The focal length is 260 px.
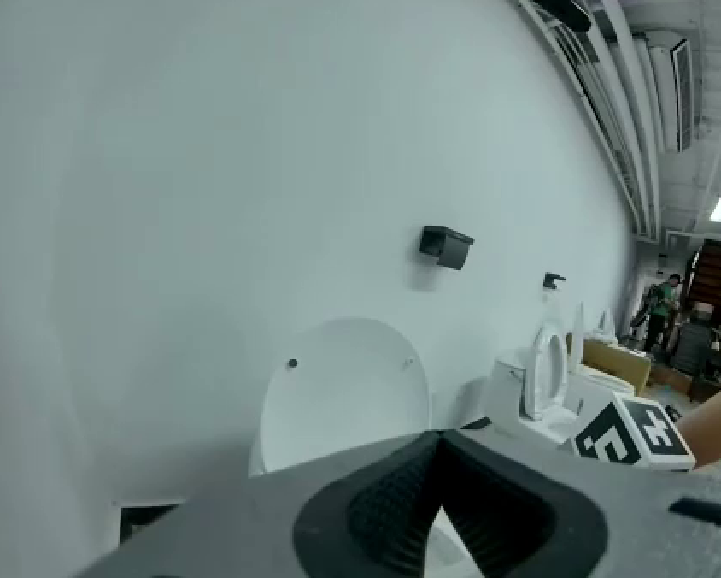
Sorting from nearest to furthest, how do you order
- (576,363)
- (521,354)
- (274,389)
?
(274,389)
(521,354)
(576,363)

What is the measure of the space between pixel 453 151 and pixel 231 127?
0.76 meters

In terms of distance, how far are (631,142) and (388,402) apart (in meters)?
2.87

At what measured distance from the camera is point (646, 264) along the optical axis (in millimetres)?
3615

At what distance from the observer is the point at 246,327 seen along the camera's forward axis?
71.8 cm

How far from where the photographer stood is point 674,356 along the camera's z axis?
234.4 cm

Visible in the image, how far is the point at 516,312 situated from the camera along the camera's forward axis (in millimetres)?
1338

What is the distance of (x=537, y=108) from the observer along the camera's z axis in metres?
1.08

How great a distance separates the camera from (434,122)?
32.92 inches

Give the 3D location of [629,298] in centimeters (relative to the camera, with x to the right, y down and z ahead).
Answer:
(585.3, 11.6, 372.6)

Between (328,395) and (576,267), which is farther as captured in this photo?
(576,267)

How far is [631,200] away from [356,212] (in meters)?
3.85

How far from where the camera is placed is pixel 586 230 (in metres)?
1.70

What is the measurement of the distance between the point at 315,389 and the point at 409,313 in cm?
55.5

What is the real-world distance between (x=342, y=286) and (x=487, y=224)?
2.409 ft

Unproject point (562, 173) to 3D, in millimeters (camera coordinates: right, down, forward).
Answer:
(1313, -832, 1323)

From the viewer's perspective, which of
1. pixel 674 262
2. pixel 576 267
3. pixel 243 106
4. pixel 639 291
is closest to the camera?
pixel 243 106

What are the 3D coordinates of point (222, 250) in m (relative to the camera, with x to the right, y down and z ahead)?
(-0.351, -0.098, 0.657)

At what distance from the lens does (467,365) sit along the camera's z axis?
1.20 metres

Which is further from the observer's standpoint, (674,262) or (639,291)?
(639,291)

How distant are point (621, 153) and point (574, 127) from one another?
43.58 inches

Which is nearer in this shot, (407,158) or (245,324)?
(245,324)

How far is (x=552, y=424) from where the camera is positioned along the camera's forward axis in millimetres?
878
